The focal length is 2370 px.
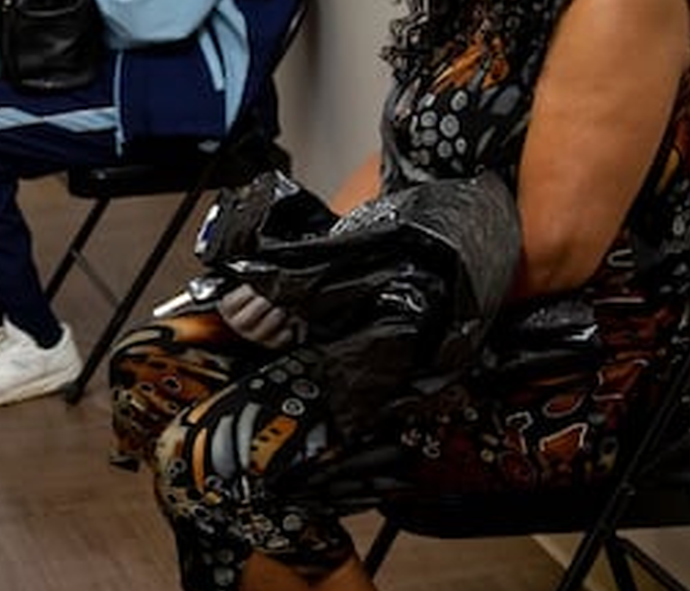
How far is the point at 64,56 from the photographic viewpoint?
14.9 feet

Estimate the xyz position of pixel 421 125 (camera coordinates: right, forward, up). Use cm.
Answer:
(10, 310, 22)

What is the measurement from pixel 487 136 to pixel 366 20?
1560mm

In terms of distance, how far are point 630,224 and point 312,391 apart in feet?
1.51

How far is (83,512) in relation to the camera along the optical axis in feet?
13.7

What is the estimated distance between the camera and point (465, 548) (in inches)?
157

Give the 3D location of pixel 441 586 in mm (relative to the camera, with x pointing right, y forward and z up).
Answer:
(153, 3850, -466)

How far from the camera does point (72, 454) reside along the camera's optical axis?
14.6 ft

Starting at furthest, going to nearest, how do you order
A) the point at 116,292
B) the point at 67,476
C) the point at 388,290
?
the point at 116,292, the point at 67,476, the point at 388,290

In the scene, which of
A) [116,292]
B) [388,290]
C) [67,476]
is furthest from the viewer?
[116,292]

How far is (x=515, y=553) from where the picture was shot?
3965 millimetres

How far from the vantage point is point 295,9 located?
460 centimetres

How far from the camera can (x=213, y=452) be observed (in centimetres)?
291

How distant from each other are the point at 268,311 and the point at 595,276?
0.42m

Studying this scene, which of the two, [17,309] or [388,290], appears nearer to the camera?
[388,290]

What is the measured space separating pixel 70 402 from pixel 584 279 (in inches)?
77.3

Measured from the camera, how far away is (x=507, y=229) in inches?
112

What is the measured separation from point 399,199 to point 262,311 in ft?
0.72

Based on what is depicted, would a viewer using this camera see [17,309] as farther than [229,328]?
Yes

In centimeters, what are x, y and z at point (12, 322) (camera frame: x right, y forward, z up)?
(-66, 470, -6)

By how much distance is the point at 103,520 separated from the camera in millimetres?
4144

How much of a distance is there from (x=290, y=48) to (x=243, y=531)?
2.26m
